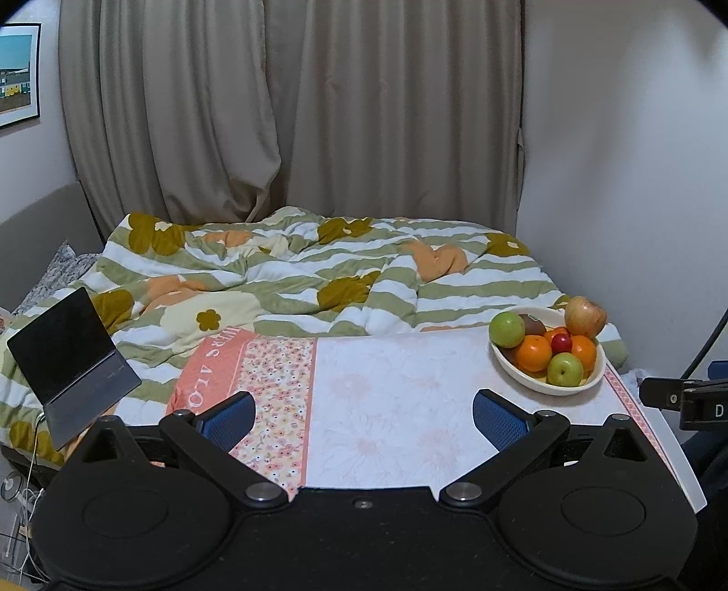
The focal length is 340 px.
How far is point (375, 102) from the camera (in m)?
1.252
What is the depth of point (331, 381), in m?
0.451
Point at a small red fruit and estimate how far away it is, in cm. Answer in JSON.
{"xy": [562, 343], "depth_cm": 42.5}
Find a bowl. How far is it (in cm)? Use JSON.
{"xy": [549, 317], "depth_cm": 52.8}
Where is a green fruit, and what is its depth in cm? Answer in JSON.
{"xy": [506, 329], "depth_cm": 43.7}
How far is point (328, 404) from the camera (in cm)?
41.8
